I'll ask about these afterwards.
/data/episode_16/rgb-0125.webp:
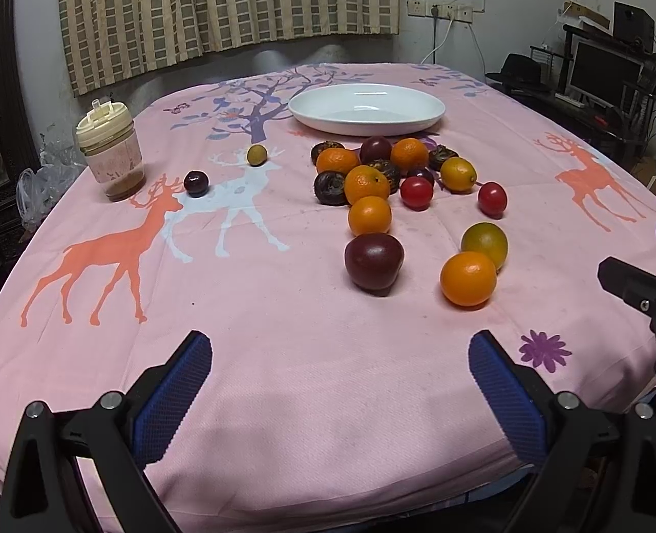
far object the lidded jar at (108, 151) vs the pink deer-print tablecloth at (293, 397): the lidded jar
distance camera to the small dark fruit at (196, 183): 13 inches
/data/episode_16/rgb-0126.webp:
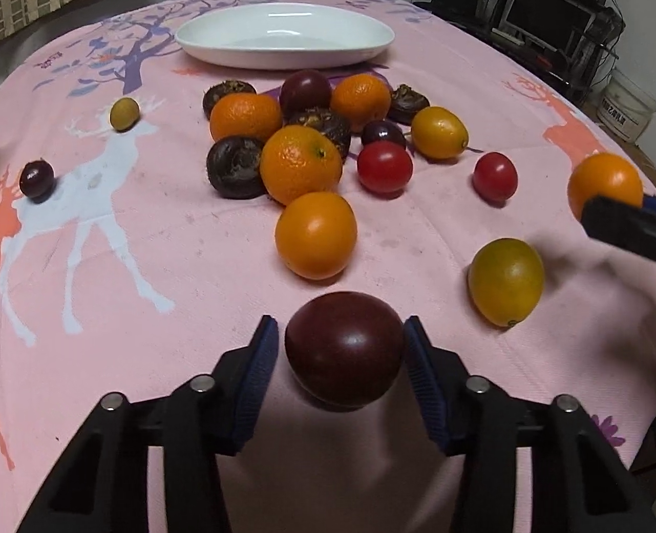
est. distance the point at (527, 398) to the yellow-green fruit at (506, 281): 2 inches
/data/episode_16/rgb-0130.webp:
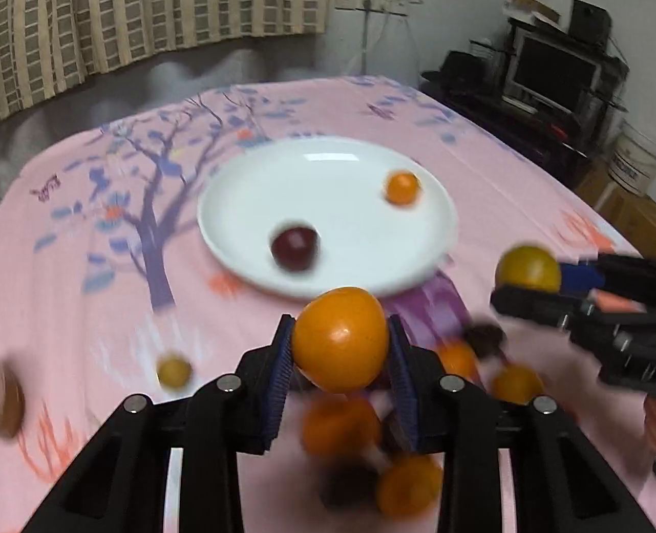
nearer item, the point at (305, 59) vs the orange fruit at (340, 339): the orange fruit at (340, 339)
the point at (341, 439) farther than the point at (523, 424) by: 4 inches
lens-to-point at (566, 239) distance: 12 inches
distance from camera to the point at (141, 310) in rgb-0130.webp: 9 inches
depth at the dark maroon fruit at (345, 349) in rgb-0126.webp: 4 inches
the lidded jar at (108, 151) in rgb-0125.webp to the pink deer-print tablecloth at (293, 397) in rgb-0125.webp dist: 14 inches
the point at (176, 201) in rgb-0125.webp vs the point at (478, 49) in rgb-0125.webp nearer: the point at (176, 201) in rgb-0125.webp
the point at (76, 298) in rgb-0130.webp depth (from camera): 9 inches
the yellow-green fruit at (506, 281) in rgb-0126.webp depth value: 5 inches
